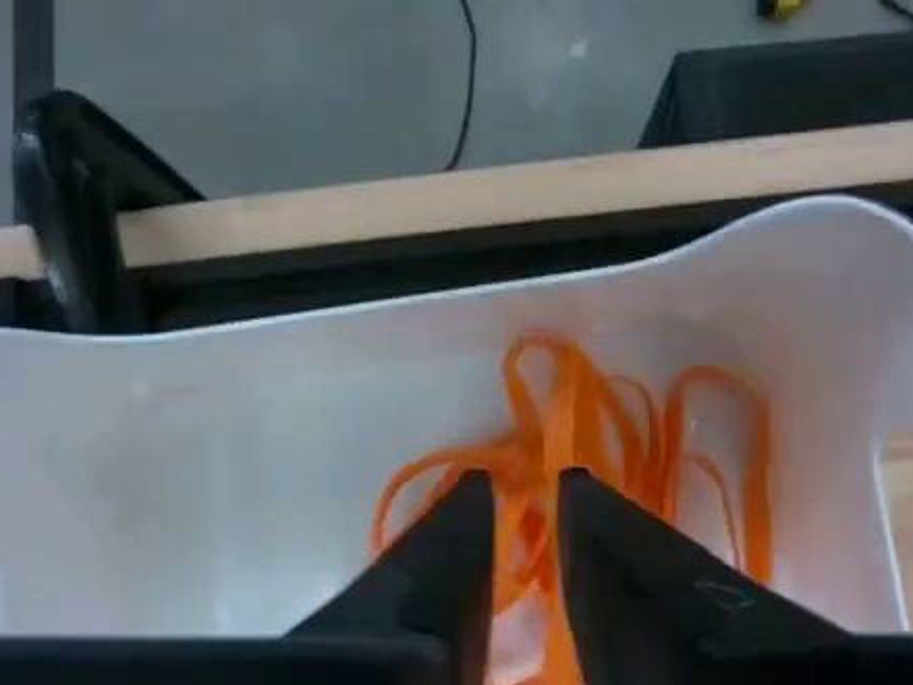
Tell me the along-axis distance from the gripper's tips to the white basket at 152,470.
74 millimetres
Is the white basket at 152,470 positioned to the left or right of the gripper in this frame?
left
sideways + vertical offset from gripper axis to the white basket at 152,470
left by 100 millimetres and down by 34 millimetres
